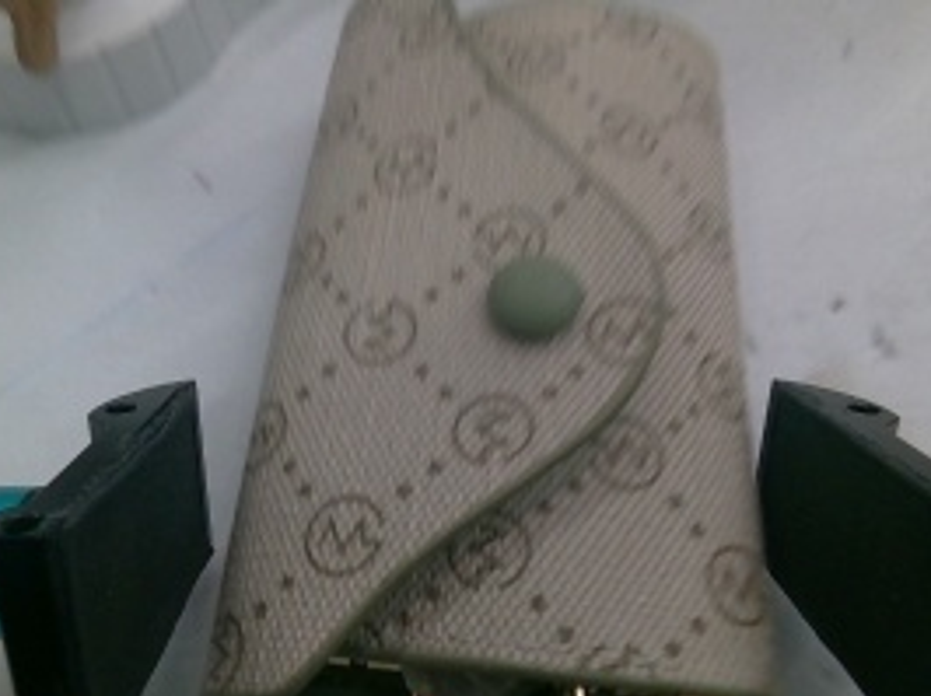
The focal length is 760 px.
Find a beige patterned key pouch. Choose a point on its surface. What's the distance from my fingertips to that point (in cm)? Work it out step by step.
Where the fingertips would meet: pixel (478, 470), depth ≈ 11.4 cm
Beige patterned key pouch: pixel (498, 564), depth ≈ 7.7 cm
Forward = object depth − fingertip depth = 7.7 − 11.4 = -3.7 cm
Right of the fingertips ≈ -0.1 cm
Down from the fingertips ≈ 0.7 cm
Distance = √(forward² + right² + down²) = √((-3.7)² + (-0.1)² + 0.7²) = 3.8 cm
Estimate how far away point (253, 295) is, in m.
0.123
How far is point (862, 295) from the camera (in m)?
0.121
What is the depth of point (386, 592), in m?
0.074
